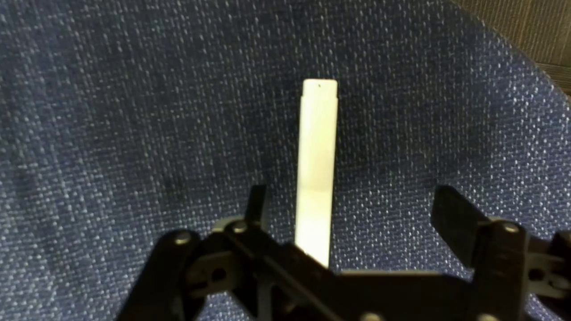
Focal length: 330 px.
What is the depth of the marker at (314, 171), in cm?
15.2
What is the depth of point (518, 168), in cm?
16.9
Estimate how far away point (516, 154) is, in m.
0.167
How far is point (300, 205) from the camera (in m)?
0.156
